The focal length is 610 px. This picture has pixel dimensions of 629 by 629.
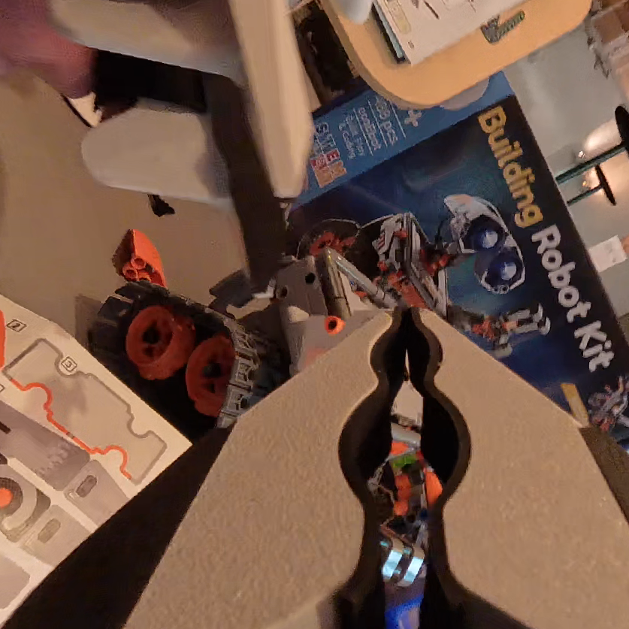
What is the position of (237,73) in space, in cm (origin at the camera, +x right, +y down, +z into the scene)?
(-1.7, -6.2, 17.3)

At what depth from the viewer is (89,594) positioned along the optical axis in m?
0.071

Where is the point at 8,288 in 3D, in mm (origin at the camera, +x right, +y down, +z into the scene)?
(-126, -8, 288)

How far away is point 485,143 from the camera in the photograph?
431 millimetres

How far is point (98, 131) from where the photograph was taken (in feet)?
0.717

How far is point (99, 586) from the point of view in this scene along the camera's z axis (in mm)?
72

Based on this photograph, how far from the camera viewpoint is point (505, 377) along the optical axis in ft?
0.336

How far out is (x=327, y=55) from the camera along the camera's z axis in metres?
0.941

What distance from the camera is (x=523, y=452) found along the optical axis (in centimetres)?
8.4

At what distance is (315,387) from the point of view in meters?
0.104

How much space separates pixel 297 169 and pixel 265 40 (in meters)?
0.035

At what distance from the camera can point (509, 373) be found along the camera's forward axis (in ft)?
0.337

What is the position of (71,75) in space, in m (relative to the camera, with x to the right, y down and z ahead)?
(-0.075, -0.075, 0.222)
